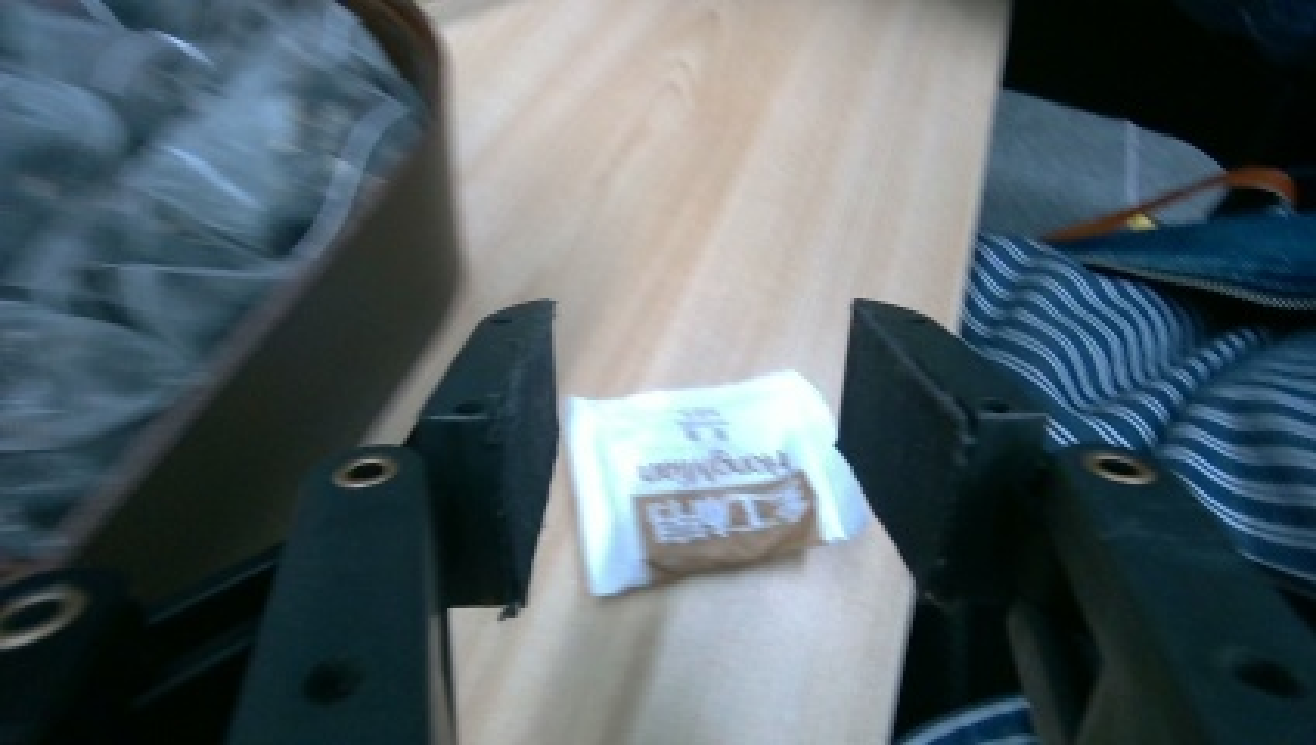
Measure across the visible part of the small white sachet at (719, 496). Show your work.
Real span ~ 4.6 cm
Endpoints: (703, 390), (730, 565)
Apparent span = sqrt((730 - 703)**2 + (565 - 390)**2) = 177 px
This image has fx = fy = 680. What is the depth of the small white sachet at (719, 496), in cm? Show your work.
Depth = focal length * real span / apparent span = 680 * 4.6 / 177 = 17.7 cm
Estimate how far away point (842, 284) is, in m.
0.209
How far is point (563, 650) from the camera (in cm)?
14.5
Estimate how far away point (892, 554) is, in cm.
16.8
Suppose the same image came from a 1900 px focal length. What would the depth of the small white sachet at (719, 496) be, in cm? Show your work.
Depth = focal length * real span / apparent span = 1900 * 4.6 / 177 = 49.4 cm
